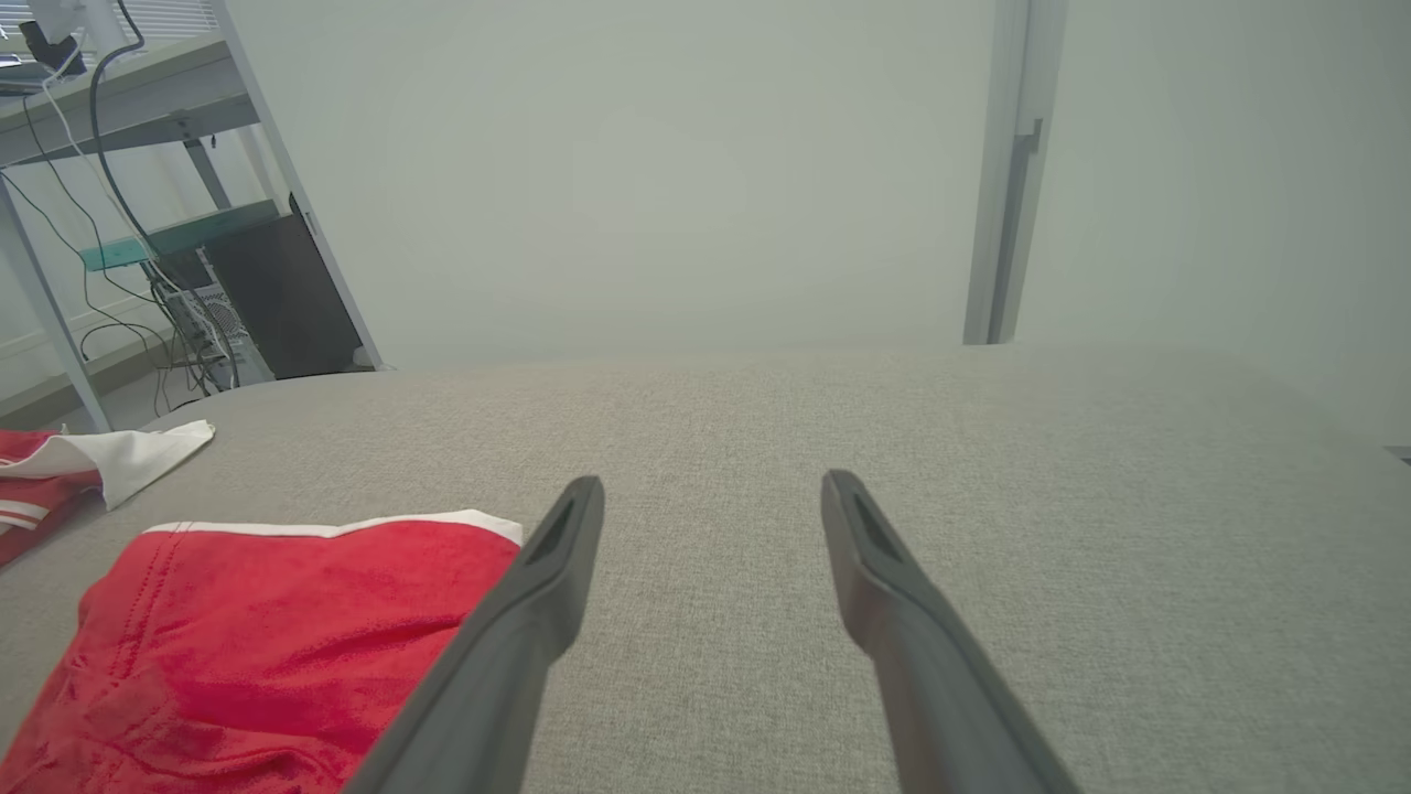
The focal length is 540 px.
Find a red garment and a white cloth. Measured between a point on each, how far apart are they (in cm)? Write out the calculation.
Red garment: at (261, 637), depth ~ 19.8 cm
White cloth: at (135, 455), depth ~ 39.6 cm
Gap across the image ~ 27.4 cm
Depth gap = 39.6 - 19.8 = 19.8 cm
Distance = sqrt(gap across the image**2 + depth gap**2) = sqrt(27.4**2 + 19.8**2) = 33.8 cm
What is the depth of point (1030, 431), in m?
0.320
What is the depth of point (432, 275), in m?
0.865
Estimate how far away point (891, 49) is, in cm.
58.8
